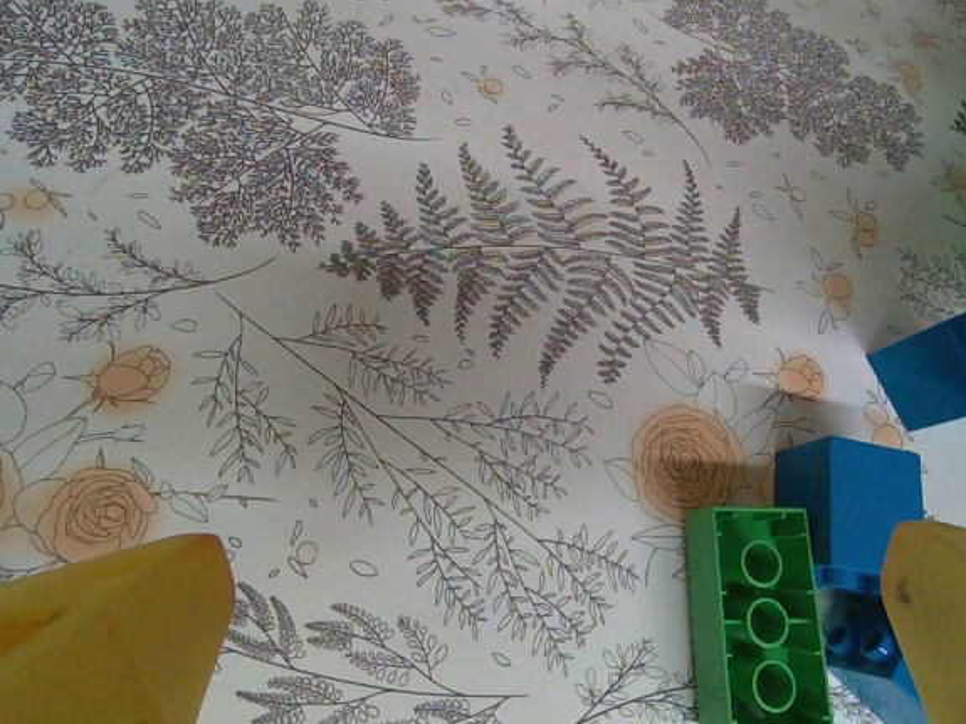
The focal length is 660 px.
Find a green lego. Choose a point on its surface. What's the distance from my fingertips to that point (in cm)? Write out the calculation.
Where the fingertips would meet: at (555, 561), depth ≈ 9.4 cm
Green lego: at (756, 627), depth ≈ 19.1 cm
Forward = object depth - fingertip depth = 19.1 - 9.4 = 9.7 cm
Right of the fingertips ≈ 6.1 cm
Down from the fingertips ≈ 5.5 cm
Total distance = √(forward² + right² + down²) = √(9.7² + 6.1² + 5.5²) = 12.7 cm
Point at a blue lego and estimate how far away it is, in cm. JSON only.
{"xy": [931, 372], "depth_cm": 22.4}
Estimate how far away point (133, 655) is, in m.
0.075
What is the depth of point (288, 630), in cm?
17.8
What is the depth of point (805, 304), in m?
0.252
